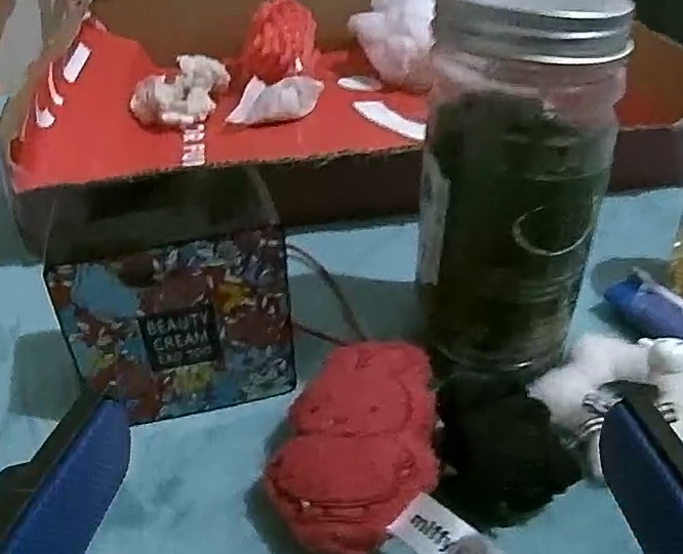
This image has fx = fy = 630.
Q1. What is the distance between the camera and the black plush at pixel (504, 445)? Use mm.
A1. 158 mm.

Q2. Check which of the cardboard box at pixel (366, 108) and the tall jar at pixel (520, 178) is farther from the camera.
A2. The cardboard box.

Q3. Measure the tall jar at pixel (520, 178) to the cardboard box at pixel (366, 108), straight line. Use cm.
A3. 25 cm.

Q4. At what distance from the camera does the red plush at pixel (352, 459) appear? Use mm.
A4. 155 mm.

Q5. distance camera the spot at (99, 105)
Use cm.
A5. 36 cm.

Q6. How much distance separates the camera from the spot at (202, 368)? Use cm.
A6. 19 cm.

